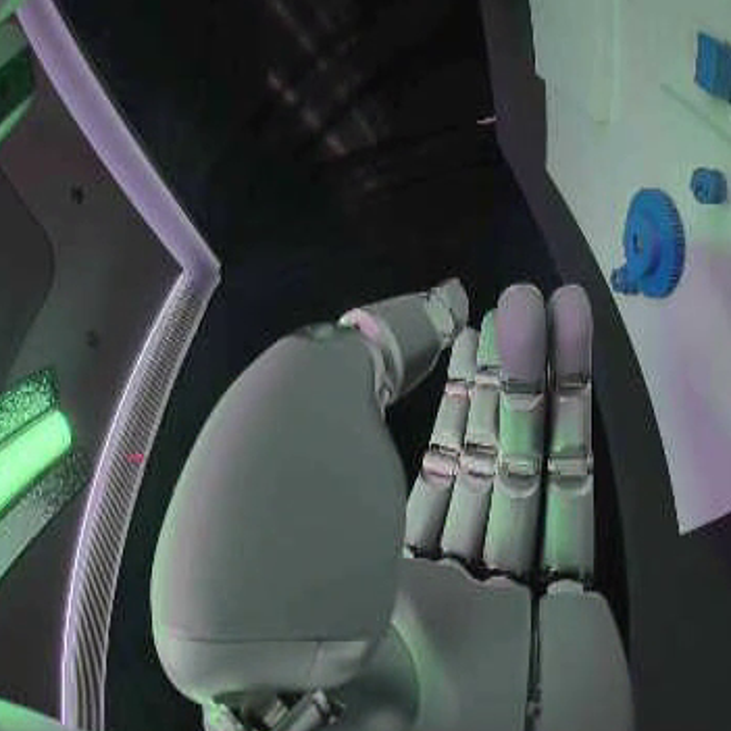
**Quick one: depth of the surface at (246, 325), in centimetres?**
123.2cm

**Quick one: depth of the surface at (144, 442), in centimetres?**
127.0cm

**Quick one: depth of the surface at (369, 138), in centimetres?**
104.6cm

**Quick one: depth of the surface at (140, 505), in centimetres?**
120.9cm

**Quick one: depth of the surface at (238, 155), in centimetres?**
121.8cm

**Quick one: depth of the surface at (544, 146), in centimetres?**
30.1cm

